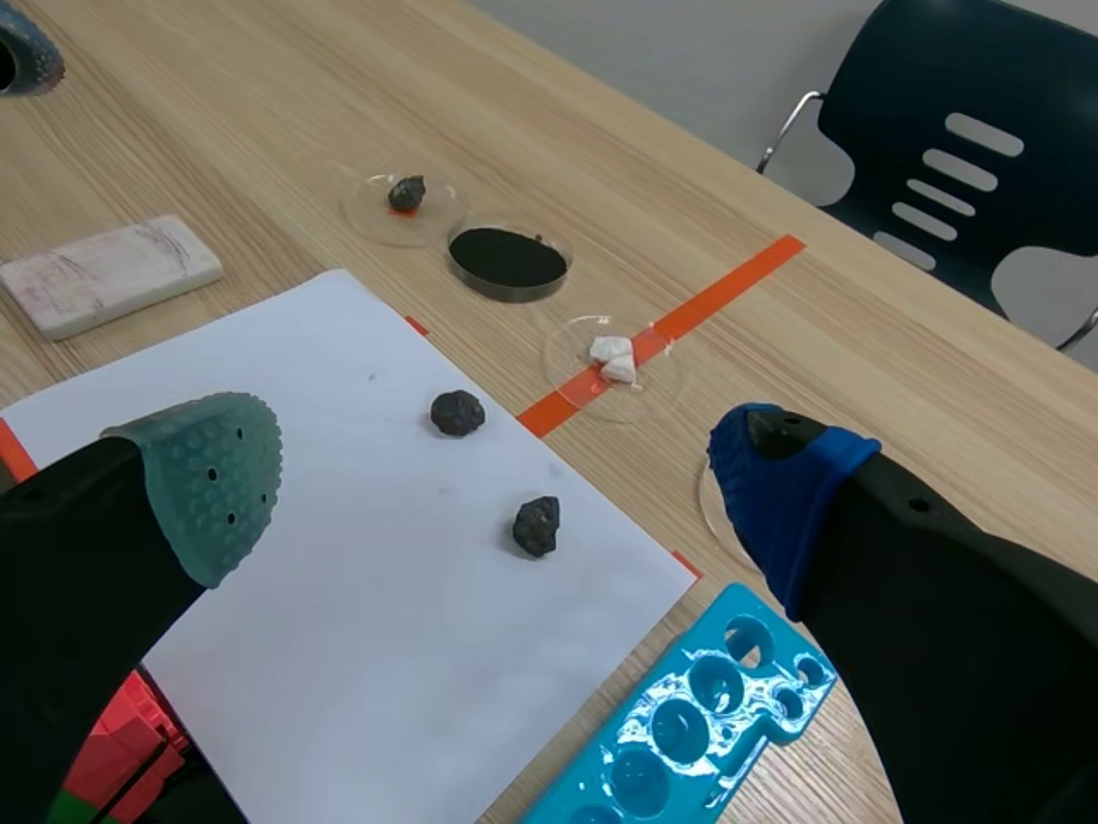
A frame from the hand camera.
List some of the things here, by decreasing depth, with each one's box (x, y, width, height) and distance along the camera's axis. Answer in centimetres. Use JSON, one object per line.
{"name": "dark blue chair", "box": [758, 0, 340, 316], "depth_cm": 95.8}
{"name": "clear petri dish", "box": [341, 168, 127, 79], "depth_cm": 49.0}
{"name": "dark rock", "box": [388, 175, 37, 38], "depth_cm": 48.6}
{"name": "black powder dish", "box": [448, 221, 123, 83], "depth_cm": 47.1}
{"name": "white stone", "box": [588, 336, 45, 28], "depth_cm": 42.2}
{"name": "clear petri dish", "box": [544, 314, 139, 110], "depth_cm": 42.1}
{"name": "white stone", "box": [600, 354, 36, 31], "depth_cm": 41.4}
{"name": "clear petri dish", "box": [698, 457, 55, 106], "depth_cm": 37.6}
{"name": "dark rock", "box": [431, 390, 55, 48], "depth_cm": 36.5}
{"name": "dark rock", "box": [513, 496, 46, 62], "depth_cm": 32.7}
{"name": "white paper sheet", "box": [3, 273, 690, 551], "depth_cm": 31.4}
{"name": "red plastic part", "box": [63, 673, 126, 151], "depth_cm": 25.6}

